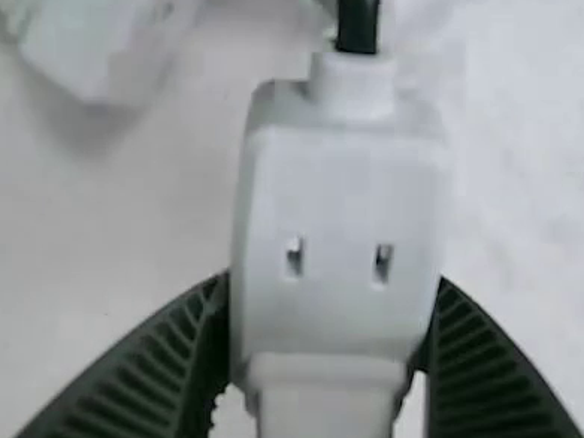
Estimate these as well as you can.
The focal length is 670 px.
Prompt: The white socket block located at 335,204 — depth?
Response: 10.2 cm.

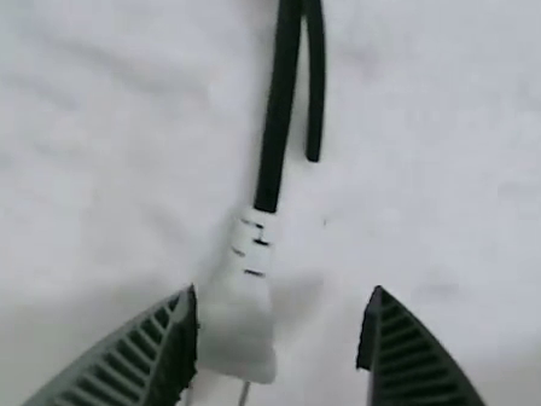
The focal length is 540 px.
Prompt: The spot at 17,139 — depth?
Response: 11.2 cm.

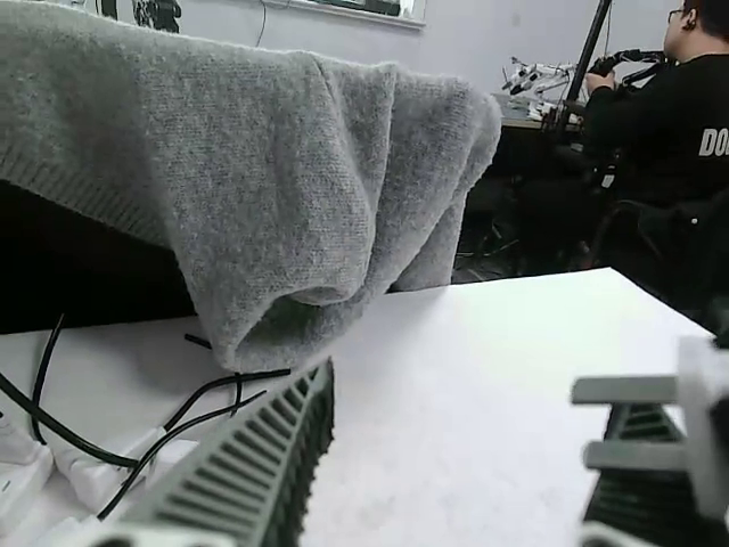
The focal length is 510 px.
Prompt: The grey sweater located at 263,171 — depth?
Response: 35.6 cm.

